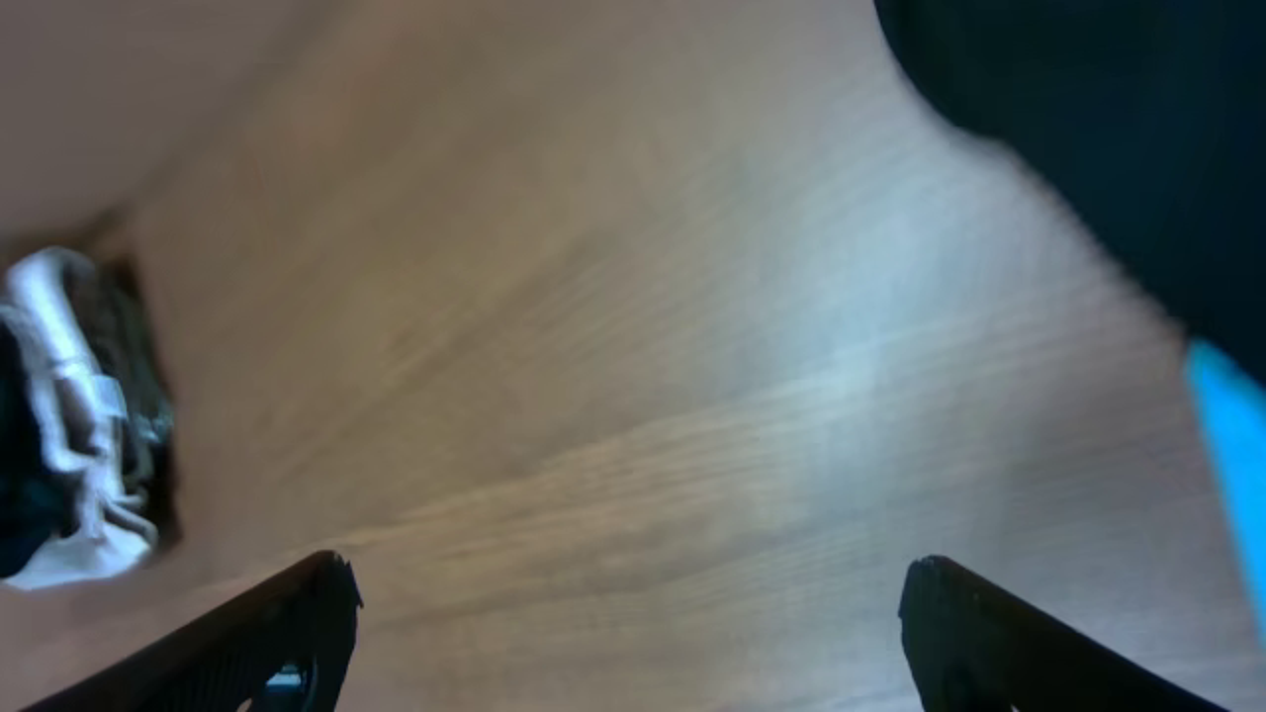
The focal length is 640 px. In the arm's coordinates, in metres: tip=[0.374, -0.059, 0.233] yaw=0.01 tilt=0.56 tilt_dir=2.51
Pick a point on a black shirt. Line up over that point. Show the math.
Black shirt: at (1108, 137)
Going straight down, the gripper lands at: (859, 379)
Error right in the picture ≈ 0.092 m
Error up in the picture ≈ 0.104 m
Picture right, in the arm's axes = (cos(yaw), sin(yaw)) = (cos(0.01), sin(0.01)) = (1.000, 0.010)
Picture up, in the arm's axes = (-sin(yaw), cos(yaw)) = (-0.010, 1.000)
Move = error right · picture right + error up · picture up = 0.092 · (1.000, 0.010) + 0.104 · (-0.010, 1.000) = (0.091, 0.105) m
New position = tip + move = (0.374, -0.059) + (0.091, 0.105) = (0.465, 0.046) m
Distance to move = √(0.091² + 0.105²) = 0.139 m
Already lined up (within 0.02 m)? 0.139 ≥ 0.02, so no
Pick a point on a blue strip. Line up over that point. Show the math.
Blue strip: at (1233, 428)
Going straight down, the gripper lands at: (859, 379)
Error right in the picture ≈ 0.140 m
Error up in the picture ≈ -0.008 m
Picture right, in the arm's axes = (cos(yaw), sin(yaw)) = (cos(0.01), sin(0.01)) = (1.000, 0.010)
Picture up, in the arm's axes = (-sin(yaw), cos(yaw)) = (-0.010, 1.000)
Move = error right · picture right + error up · picture up = 0.140 · (1.000, 0.010) + (-0.008) · (-0.010, 1.000) = (0.140, -0.007) m
New position = tip + move = (0.374, -0.059) + (0.140, -0.007) = (0.514, -0.066) m
Distance to move = √(0.140² + (-0.007)²) = 0.140 m
Already lined up (within 0.02 m)? 0.140 ≥ 0.02, so no
